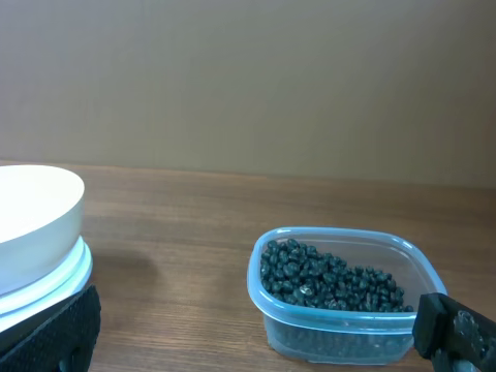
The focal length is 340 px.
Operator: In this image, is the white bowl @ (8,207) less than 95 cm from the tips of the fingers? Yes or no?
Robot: yes
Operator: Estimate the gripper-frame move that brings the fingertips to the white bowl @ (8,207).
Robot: left by 28.4 cm, down by 10.3 cm and forward by 25.0 cm
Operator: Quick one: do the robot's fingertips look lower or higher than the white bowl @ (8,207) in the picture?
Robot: lower
